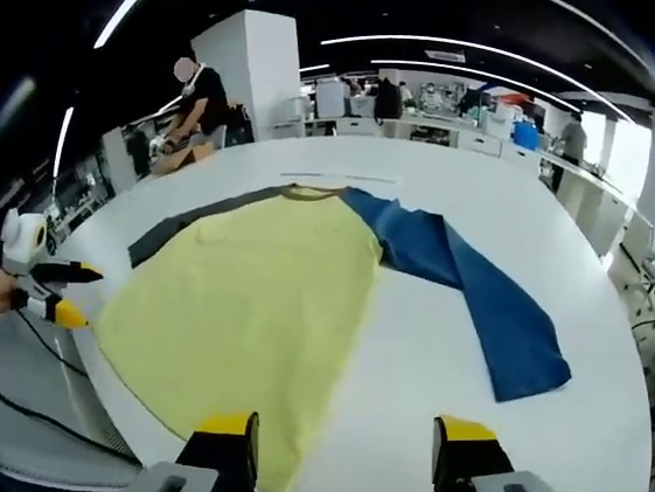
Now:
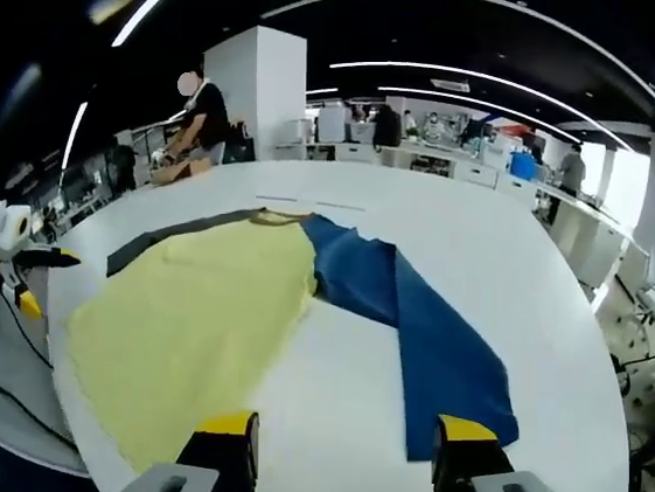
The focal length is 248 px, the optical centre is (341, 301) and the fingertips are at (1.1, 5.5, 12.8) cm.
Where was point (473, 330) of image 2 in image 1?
[521, 288]
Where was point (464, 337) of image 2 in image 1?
[516, 295]
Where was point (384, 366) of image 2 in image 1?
[461, 324]
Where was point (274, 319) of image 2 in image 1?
[351, 289]
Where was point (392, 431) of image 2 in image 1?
[482, 382]
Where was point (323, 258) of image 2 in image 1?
[379, 229]
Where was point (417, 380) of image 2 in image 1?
[490, 335]
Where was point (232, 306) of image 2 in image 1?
[300, 280]
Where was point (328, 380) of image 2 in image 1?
[418, 341]
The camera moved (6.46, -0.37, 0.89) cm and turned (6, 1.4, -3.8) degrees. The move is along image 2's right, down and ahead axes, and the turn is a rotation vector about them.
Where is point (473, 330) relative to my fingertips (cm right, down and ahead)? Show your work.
Same point in image 1: (521, 288)
Lens distortion: too large to triangulate
Depth ≈ 20.6 cm
Right of the camera ≈ 12.3 cm
Down from the camera ≈ 2.7 cm
Offset = (right, down, depth) - fingertips = (12.3, 2.7, 20.6) - (1.1, 5.5, 12.8) = (11.2, -2.8, 7.8) cm
If I closed now, would that point be between the fingertips? no
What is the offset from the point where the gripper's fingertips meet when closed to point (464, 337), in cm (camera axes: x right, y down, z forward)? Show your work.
Same point in image 1: (516, 295)
Lens distortion: too large to triangulate
Depth ≈ 20.2 cm
Right of the camera ≈ 11.1 cm
Down from the camera ≈ 3.2 cm
Offset = (right, down, depth) - fingertips = (11.1, 3.2, 20.2) - (1.1, 5.5, 12.8) = (10.0, -2.3, 7.4) cm
If I closed now, would that point be between the fingertips? no
